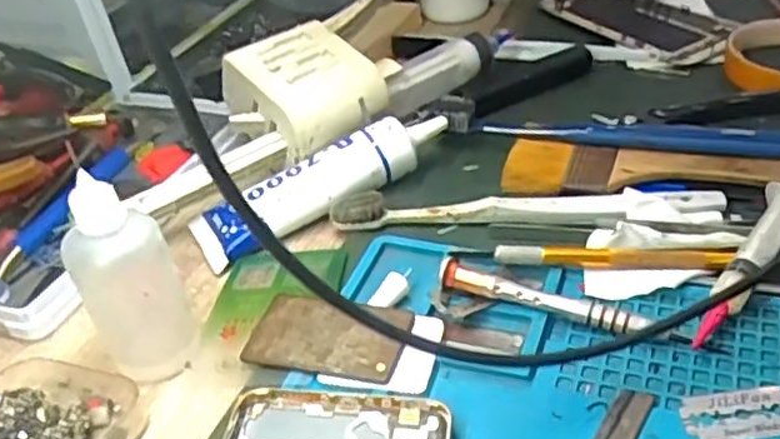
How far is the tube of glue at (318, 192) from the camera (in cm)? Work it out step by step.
Edge pixels: (201, 249), (445, 119)
Actual span ≈ 13.5 cm
Apparent span = √((445 − 201)² + (249 − 119)²) = 276 px
Focal length ≈ 750 px
Depth = focal length × actual span ÷ apparent span = 750 × 13.5 ÷ 276 = 36.7 cm
